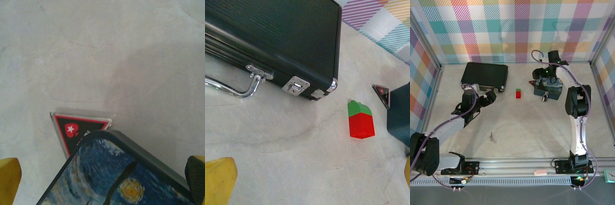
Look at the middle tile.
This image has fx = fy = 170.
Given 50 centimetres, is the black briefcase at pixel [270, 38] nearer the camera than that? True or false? True
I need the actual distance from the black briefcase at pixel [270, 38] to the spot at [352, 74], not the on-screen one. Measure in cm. 22.7 centimetres or so.
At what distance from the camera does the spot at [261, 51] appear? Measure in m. Estimated at 0.194 metres.
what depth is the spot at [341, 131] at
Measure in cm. The depth is 29.5 centimetres.
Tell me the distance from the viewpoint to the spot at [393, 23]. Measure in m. Approximately 0.476 metres.
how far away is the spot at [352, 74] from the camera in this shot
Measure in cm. Its depth is about 37.6 centimetres.
